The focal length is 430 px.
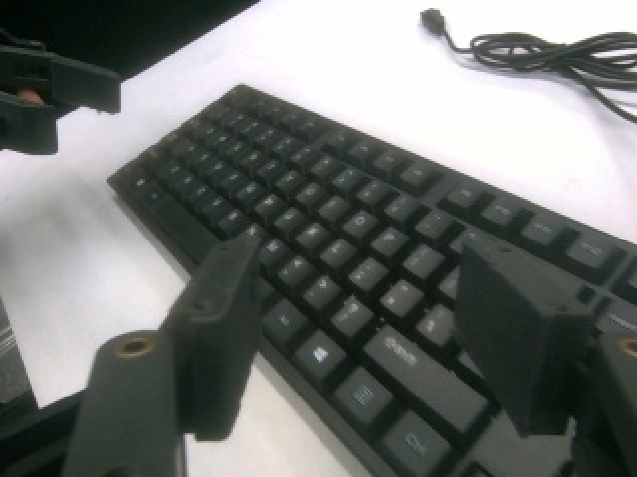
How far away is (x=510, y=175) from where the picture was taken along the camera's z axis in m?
0.231

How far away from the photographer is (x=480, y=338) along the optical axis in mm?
89

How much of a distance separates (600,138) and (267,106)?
0.677 feet

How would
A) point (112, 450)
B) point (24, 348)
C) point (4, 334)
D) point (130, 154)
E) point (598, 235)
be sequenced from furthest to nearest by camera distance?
point (4, 334) → point (130, 154) → point (24, 348) → point (598, 235) → point (112, 450)

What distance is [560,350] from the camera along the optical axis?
6.9cm

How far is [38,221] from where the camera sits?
1.067 feet

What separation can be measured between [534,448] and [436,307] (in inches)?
2.20

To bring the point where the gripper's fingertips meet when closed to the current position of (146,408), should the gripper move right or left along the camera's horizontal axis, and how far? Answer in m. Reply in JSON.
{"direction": "left", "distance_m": 0.031}

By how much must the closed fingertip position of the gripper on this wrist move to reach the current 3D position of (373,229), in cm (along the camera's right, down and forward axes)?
(1.6, -1.1, 9.0)

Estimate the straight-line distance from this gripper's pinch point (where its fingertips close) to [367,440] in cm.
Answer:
7.1

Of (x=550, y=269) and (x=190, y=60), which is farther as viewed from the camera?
(x=190, y=60)

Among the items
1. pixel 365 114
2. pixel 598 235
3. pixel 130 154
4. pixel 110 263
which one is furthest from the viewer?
pixel 130 154

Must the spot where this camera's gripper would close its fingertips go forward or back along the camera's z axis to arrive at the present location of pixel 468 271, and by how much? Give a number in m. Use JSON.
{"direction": "back", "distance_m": 0.019}

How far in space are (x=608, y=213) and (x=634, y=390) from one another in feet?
0.568

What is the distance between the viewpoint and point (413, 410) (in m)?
0.151

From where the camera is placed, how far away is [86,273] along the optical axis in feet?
0.887

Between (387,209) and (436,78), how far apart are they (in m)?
0.157

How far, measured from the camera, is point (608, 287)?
156mm

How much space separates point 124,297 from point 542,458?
0.217 m

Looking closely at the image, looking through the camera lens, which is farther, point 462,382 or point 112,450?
point 462,382

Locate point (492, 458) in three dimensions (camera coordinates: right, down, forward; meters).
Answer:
(0.054, 0.068, 0.132)

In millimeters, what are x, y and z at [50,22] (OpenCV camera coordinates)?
(-304, -245, 488)

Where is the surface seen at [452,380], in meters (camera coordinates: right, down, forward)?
(0.046, 0.049, 0.148)

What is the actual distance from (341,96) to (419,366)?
0.234m

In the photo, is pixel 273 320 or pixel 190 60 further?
pixel 190 60

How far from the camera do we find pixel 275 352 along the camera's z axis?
18.0 centimetres

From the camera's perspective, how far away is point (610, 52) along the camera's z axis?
0.264m
